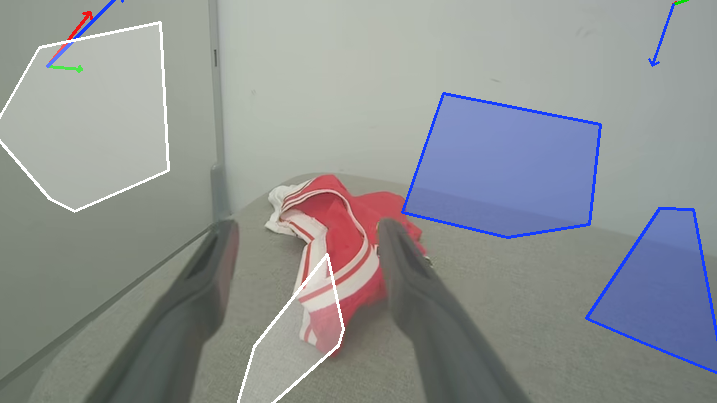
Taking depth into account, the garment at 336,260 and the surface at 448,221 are 0.234 metres apart.
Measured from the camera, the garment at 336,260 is 0.265 metres away.
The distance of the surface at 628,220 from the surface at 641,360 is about 0.459 metres.
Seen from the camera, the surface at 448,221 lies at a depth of 0.459 metres.
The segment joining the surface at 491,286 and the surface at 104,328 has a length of 0.348 metres.
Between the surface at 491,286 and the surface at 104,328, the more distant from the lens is the surface at 491,286.
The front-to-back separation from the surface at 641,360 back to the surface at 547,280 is 0.081 metres.
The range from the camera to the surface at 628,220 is 0.654 metres.
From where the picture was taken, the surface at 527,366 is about 0.267 metres away.
